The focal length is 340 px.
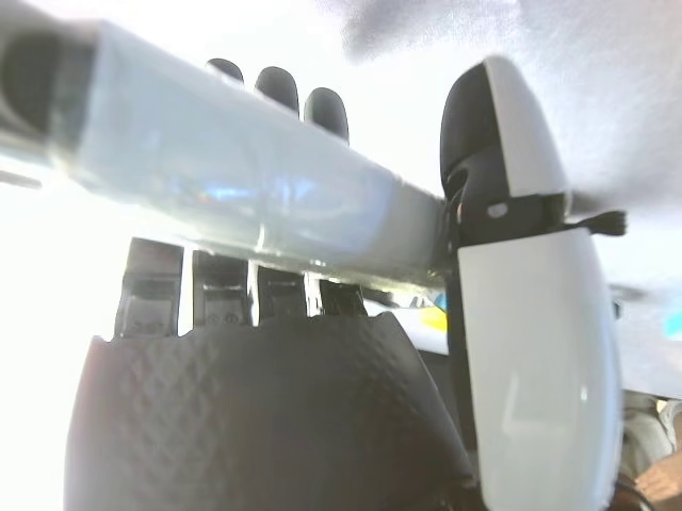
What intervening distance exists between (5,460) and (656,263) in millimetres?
776

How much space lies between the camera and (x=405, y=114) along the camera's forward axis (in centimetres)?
16.1

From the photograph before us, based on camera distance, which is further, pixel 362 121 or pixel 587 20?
pixel 362 121

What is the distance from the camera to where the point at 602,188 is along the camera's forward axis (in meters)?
0.164

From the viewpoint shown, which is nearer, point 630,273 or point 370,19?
point 370,19

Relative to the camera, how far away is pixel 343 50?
140 mm

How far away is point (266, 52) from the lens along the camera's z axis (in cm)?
15.1

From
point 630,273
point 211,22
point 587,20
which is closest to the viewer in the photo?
point 587,20

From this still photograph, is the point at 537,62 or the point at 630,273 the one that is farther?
the point at 630,273

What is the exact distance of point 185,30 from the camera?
149mm

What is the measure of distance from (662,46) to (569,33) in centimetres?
3.0

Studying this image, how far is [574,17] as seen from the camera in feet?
0.346

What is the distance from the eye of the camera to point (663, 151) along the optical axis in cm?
13.7

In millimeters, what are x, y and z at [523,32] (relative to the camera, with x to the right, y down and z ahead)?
(63, -82, 114)

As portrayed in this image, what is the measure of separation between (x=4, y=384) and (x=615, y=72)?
694 mm

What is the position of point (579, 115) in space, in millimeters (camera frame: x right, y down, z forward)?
(97, -62, 135)

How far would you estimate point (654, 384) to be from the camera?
0.428 metres

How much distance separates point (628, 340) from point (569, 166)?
0.274 m

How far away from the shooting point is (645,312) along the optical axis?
26.3 centimetres

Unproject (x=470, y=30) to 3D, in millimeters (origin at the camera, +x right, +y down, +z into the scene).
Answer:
(46, -85, 119)

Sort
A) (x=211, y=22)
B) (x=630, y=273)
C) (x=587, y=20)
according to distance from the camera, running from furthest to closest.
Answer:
(x=630, y=273) > (x=211, y=22) > (x=587, y=20)

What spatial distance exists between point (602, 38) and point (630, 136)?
4.8 centimetres
